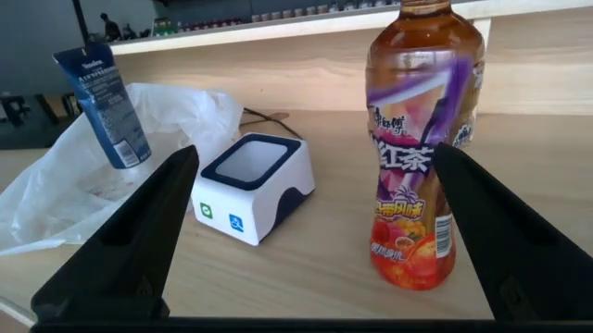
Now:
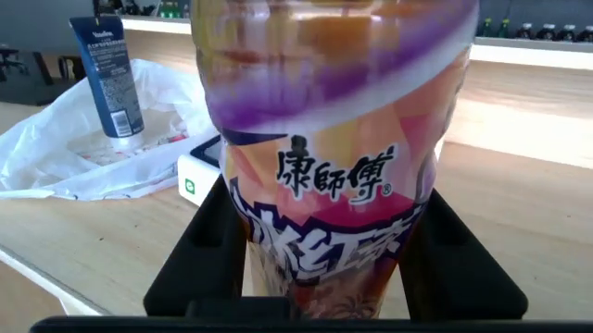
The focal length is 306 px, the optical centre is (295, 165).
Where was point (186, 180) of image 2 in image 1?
[201, 205]
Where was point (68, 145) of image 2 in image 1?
[78, 184]
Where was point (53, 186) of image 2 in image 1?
[64, 232]
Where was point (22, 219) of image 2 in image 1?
[39, 272]
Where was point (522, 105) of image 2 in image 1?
[560, 59]
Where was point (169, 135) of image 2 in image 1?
hidden
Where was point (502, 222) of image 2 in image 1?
[568, 197]
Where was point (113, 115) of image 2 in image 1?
[116, 146]
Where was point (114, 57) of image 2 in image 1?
[109, 86]
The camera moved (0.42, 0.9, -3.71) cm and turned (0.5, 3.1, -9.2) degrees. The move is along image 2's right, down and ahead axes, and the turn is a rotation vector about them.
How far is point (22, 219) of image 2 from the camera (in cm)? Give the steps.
In image 1: (39, 272)
Lens distortion: small
Without the rotation = (39, 272) rotated by (-0.5, -3.1, 9.2) degrees = (-6, 234)
Shift in x = -6 − 22 = -28 px
Pixels from centre = -6 − 295 = -301 px
Depth = (focal length × move right − pixels from centre × move ahead) ÷ shift = (306 × 0.42 − (-301) × (-3.71)) ÷ (-28) = (128.52 − 1116.71) ÷ (-28) = -988.19 ÷ (-28) = 35.3 cm
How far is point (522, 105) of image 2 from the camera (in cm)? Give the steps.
In image 1: (560, 59)
Lens distortion: small
Without the rotation = (560, 59) rotated by (-0.5, -3.1, 9.2) degrees = (544, 107)
Shift in x = 544 − 522 = 22 px
Pixels from centre = 544 − 295 = 249 px
Depth = (focal length × move right − pixels from centre × move ahead) ÷ shift = (306 × 0.42 − 249 × (-3.71)) ÷ 22 = (128.52 − (-923.79)) ÷ 22 = 1052.31 ÷ 22 = 47.8 cm
